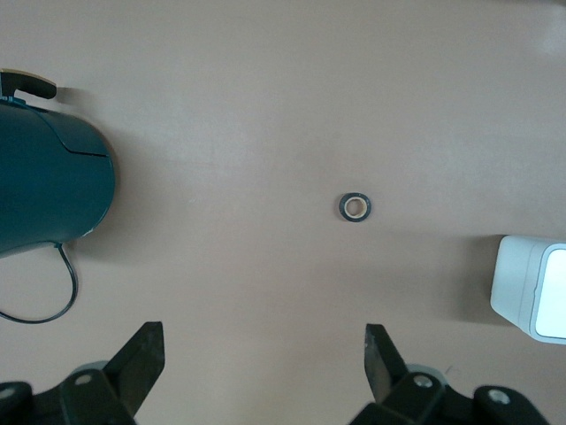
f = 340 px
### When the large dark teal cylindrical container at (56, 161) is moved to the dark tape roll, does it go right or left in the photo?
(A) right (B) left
(A) right

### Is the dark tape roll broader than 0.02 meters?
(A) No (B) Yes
(B) Yes

